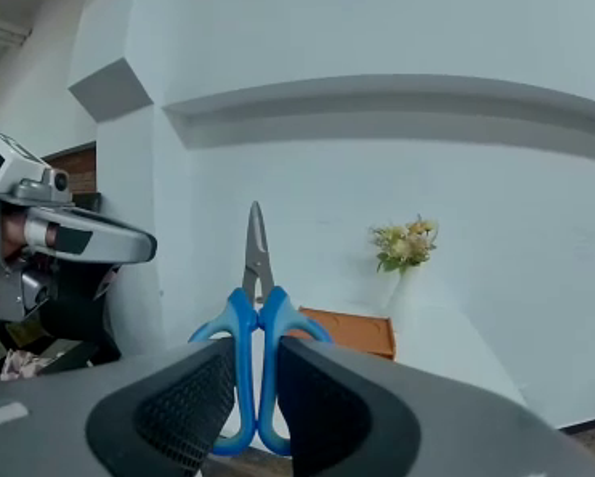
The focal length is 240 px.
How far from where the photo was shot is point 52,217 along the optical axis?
0.400 ft

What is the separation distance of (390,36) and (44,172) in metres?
0.821

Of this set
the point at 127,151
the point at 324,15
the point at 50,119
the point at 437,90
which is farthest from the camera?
the point at 50,119

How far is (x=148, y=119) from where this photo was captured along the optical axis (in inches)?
29.12

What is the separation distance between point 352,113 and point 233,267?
74.9 centimetres

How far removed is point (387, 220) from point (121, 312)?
1.220m

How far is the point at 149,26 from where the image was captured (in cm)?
60.8

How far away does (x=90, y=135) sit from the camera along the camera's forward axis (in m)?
0.921

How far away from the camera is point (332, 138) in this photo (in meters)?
0.800

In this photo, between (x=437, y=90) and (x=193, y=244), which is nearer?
(x=437, y=90)

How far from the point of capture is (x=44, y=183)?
14.0 centimetres

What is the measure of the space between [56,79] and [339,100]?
1.800 metres

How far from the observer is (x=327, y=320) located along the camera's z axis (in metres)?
0.628

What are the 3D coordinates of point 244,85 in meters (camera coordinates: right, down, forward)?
(-0.157, -0.483, 0.668)

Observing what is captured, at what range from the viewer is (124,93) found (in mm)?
684

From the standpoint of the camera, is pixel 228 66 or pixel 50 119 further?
pixel 50 119

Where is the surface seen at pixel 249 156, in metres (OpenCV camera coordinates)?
(-0.181, -0.315, 0.882)

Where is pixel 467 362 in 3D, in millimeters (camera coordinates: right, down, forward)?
(437, 314, 533)

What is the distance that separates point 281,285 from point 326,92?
2.366ft

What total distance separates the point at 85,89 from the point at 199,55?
518 millimetres

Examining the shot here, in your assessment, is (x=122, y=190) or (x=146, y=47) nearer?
(x=146, y=47)

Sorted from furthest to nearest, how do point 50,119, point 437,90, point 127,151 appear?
1. point 50,119
2. point 127,151
3. point 437,90

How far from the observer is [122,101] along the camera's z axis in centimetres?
72.0
